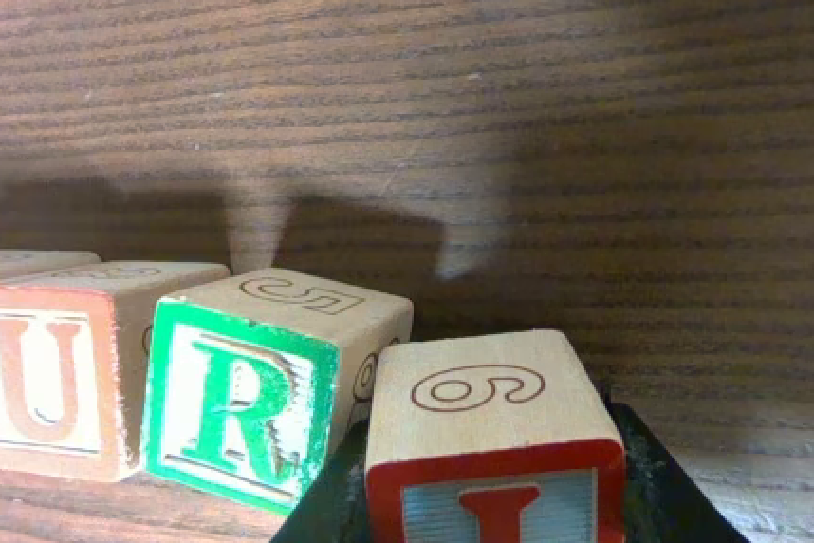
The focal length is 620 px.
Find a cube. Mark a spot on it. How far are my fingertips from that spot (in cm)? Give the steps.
Where the fingertips would meet: pixel (476, 472), depth ≈ 9.5 cm
Cube: pixel (494, 449), depth ≈ 7.1 cm
Ahead = object depth - fingertip depth = 7.1 - 9.5 = -2.4 cm
Right of the fingertips ≈ 0.2 cm
Down from the fingertips ≈ -1.2 cm
Distance = √(ahead² + right² + down²) = √((-2.4)² + 0.2² + (-1.2)²) = 2.7 cm
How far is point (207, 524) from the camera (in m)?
0.127
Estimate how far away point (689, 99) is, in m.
0.098
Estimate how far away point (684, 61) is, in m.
0.097
